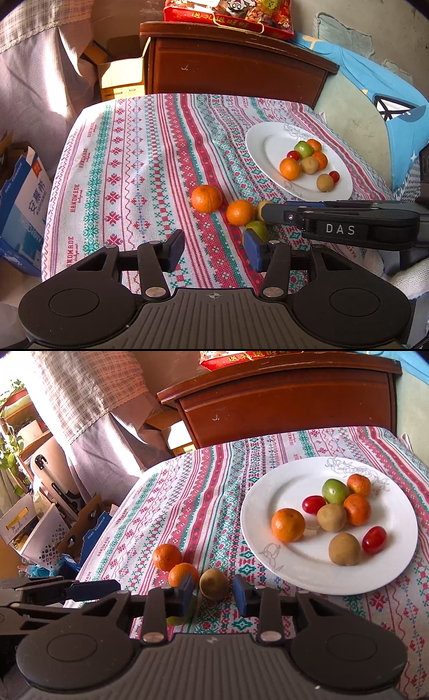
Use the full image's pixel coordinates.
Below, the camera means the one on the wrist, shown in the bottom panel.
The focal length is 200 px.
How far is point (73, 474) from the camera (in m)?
0.567
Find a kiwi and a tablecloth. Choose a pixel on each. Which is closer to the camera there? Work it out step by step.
Kiwi: pixel (214, 584), depth ≈ 16.7 cm
Tablecloth: pixel (187, 491), depth ≈ 33.1 cm
Compare the depths: 16.7 < 33.1
Answer: kiwi
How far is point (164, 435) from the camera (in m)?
0.550
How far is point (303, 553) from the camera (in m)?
0.169
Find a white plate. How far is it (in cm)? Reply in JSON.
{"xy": [268, 491], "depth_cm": 23.9}
